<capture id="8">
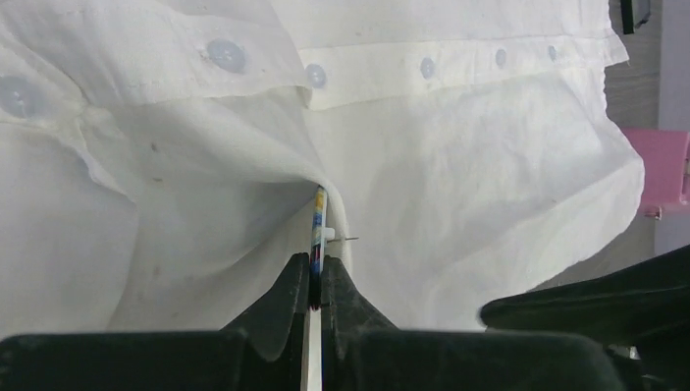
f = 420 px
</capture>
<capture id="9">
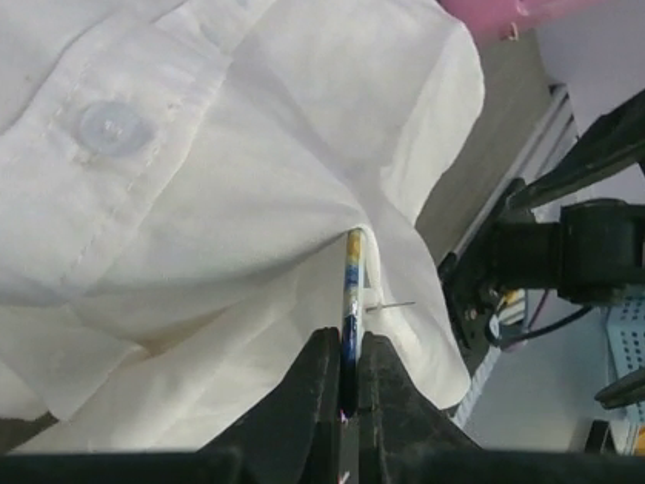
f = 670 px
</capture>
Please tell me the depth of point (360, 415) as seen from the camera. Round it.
9 cm.
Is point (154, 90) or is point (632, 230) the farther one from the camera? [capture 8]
Point (632, 230).
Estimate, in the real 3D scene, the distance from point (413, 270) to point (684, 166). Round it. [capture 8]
40 cm.
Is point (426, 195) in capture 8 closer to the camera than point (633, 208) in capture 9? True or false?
True.
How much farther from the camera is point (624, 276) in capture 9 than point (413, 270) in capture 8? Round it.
26 cm.
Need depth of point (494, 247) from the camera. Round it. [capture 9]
61 cm.
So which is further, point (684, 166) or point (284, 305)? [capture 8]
Point (684, 166).
